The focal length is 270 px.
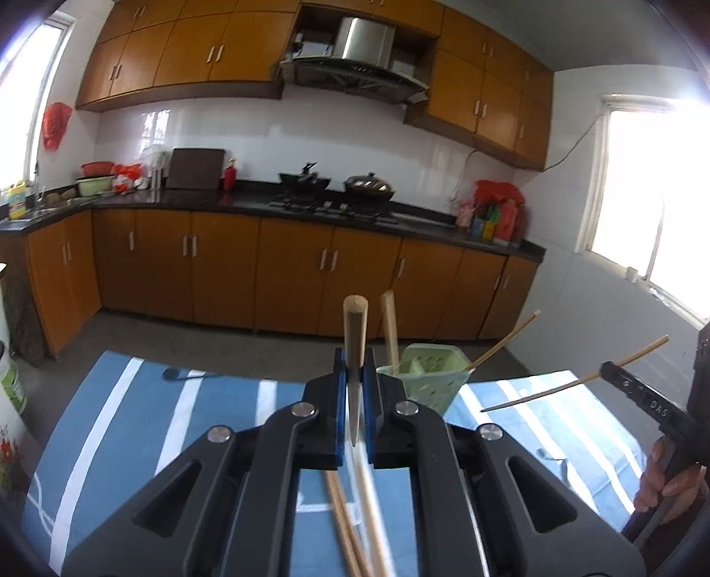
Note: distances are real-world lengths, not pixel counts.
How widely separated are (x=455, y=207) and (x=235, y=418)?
7.098ft

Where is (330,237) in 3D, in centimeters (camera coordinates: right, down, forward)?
(-12.4, -27.4, 140.3)

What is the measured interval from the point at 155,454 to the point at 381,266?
139.3cm

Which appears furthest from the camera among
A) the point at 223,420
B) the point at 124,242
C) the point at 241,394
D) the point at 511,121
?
the point at 511,121

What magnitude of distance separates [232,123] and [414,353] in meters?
1.93

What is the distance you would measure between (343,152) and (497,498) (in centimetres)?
198.4

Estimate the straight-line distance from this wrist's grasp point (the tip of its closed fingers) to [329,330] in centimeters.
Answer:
154.1

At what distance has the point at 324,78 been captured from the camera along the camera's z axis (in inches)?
52.31

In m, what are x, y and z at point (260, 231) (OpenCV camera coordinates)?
(-0.478, -0.296, 1.319)

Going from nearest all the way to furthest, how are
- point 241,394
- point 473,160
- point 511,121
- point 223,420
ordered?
point 223,420 → point 241,394 → point 511,121 → point 473,160

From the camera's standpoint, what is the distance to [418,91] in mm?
1276

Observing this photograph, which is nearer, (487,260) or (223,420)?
(223,420)

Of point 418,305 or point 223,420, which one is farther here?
point 418,305

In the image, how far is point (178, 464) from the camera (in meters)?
0.04

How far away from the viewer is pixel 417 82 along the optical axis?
1207 mm

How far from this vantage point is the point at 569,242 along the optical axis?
1467 mm

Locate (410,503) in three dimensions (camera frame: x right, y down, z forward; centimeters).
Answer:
(7.6, 29.0, 27.9)

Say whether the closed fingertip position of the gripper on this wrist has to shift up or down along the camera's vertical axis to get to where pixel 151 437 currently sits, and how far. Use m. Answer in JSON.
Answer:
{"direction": "down", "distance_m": 0.178}

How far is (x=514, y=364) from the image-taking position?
5.896 feet

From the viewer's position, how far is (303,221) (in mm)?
1342

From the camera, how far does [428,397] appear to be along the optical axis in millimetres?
356

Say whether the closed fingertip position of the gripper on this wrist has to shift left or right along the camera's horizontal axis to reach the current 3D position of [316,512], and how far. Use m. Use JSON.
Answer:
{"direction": "left", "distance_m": 0.046}

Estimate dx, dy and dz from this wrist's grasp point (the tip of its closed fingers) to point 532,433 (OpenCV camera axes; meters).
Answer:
(0.368, 0.263, 0.285)

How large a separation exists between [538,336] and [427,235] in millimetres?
1199

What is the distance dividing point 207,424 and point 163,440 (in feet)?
0.26

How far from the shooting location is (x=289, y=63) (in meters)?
1.09
